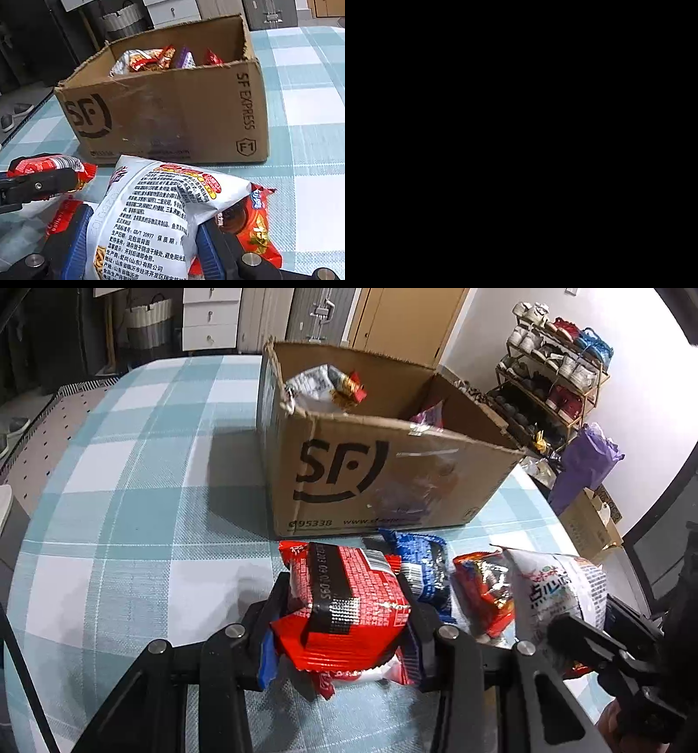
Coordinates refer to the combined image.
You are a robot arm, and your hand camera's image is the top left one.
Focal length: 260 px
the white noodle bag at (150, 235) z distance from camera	9cm
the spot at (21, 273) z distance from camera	6cm
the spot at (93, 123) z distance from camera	25cm
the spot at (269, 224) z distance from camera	19cm
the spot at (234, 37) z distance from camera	31cm
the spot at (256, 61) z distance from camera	17cm
